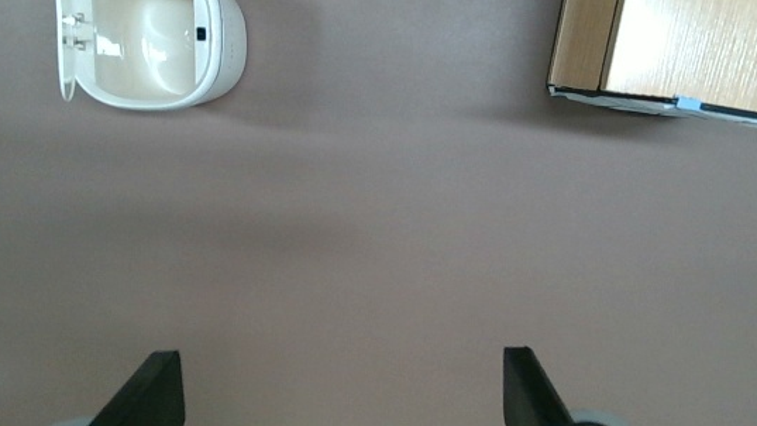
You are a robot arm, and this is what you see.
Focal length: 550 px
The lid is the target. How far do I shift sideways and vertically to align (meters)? Left 0.255 m / up 0.104 m
